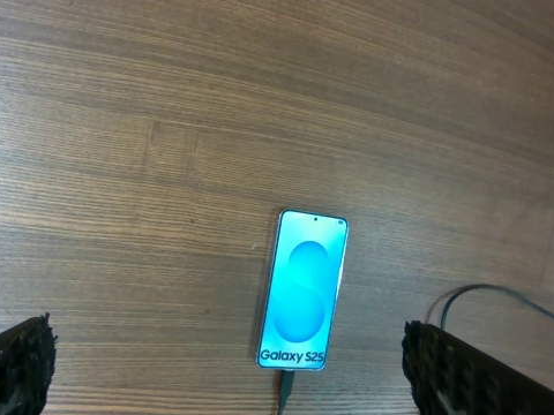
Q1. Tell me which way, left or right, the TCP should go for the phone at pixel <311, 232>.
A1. right

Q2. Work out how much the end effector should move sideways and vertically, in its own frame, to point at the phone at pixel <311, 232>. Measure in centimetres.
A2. right 6.9 and down 9.8

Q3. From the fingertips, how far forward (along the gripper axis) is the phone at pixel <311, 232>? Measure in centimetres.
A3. 22.8

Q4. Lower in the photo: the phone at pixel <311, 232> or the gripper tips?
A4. the gripper tips

